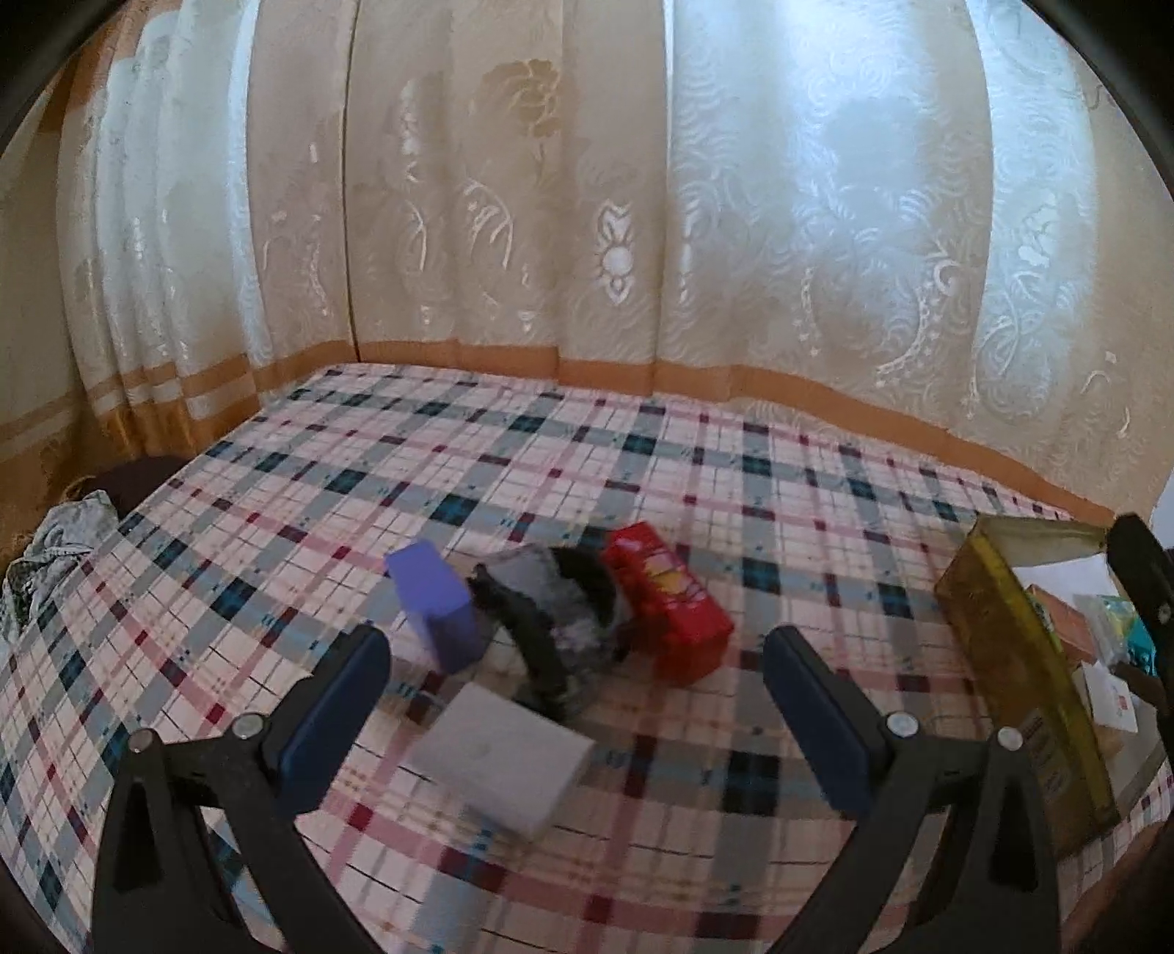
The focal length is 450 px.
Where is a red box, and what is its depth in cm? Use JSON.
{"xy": [664, 605], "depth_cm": 15.6}
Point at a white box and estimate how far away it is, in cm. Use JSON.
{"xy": [507, 755], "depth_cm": 11.9}
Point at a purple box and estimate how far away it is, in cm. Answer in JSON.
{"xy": [436, 609], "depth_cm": 14.4}
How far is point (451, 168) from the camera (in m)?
0.288
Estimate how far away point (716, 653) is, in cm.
15.6
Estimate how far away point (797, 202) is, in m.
0.263
